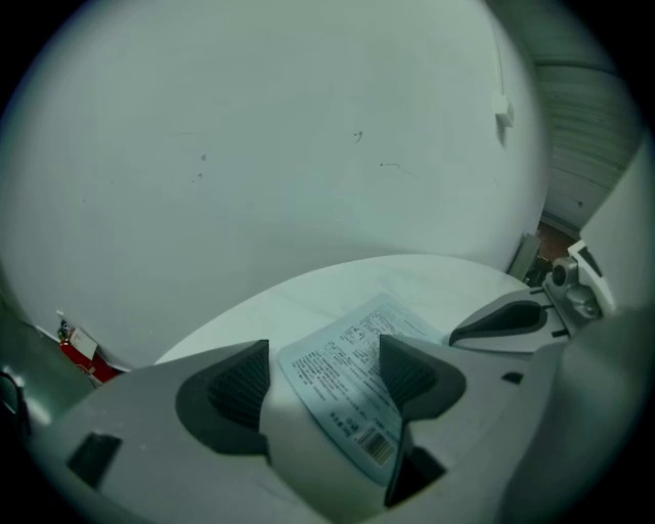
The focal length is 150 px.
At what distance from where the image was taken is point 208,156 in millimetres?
171

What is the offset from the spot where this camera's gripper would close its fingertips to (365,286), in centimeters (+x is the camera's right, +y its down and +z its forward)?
(4.6, -2.1, 9.9)

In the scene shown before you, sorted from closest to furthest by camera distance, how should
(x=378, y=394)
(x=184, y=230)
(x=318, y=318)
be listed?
(x=378, y=394) → (x=318, y=318) → (x=184, y=230)

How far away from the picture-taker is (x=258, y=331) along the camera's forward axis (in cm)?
12.1

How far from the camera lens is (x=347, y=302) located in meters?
0.17

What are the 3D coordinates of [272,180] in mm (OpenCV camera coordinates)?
(-84, -129, 219)

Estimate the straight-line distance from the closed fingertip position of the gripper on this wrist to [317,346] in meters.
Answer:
0.02

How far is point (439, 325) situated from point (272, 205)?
0.972ft

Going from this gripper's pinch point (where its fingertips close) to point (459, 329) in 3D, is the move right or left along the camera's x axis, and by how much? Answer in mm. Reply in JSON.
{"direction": "right", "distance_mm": 117}

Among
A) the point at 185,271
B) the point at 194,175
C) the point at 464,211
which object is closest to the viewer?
the point at 194,175

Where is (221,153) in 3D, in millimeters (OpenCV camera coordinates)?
(-157, -164, 176)

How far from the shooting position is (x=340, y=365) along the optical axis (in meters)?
0.10

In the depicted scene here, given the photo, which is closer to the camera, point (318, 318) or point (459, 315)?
point (318, 318)

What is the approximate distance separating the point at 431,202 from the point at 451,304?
250 mm

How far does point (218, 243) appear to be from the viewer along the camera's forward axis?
237 millimetres

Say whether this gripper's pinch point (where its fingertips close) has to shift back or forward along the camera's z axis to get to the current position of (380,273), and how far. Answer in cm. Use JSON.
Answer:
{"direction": "forward", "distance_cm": 13.9}

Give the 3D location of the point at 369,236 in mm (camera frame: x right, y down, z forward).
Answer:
(92, -55, 318)

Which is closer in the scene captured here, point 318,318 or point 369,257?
point 318,318

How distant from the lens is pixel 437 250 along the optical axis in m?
0.41

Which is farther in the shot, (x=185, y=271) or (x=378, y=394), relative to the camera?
(x=185, y=271)

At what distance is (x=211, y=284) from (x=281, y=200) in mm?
215

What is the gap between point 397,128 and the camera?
0.22 meters

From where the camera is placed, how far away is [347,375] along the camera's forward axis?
0.10 meters

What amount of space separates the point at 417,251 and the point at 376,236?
0.498ft

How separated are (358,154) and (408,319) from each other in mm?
267

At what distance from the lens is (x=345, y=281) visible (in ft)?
0.69

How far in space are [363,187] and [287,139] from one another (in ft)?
0.51
